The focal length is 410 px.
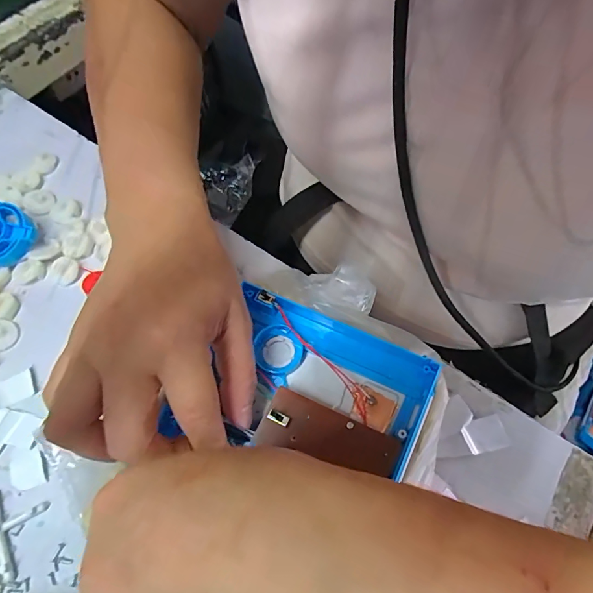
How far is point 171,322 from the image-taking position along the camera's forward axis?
0.18 meters

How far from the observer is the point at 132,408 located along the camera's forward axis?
0.586 ft

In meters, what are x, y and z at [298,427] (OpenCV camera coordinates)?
(0.002, 0.074, 0.226)

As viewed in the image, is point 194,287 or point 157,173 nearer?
point 194,287

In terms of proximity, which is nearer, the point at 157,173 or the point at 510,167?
the point at 510,167

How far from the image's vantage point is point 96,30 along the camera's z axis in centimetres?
29.9

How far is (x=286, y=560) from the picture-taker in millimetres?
102

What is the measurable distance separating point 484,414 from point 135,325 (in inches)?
8.71

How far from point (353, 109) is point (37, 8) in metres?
0.44

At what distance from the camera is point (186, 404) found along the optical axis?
18.7 centimetres

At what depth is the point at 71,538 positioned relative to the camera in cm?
24.2

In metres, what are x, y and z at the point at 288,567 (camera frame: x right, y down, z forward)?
(-0.002, 0.069, 0.101)

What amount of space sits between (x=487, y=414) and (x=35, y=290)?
1.111 feet

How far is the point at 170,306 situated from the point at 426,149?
0.14 m

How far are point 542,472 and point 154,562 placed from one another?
236 millimetres

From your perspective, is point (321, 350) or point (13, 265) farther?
point (13, 265)

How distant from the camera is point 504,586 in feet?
0.28

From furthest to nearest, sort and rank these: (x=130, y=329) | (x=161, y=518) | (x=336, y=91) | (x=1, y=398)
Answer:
1. (x=1, y=398)
2. (x=336, y=91)
3. (x=130, y=329)
4. (x=161, y=518)

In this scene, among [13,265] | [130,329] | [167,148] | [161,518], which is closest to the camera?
[161,518]

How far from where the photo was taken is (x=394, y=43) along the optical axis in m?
0.18

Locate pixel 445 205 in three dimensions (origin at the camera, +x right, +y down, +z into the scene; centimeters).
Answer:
(8.1, -4.8, 22.6)

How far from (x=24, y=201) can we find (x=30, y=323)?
0.363 ft

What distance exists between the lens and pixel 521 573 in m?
0.09
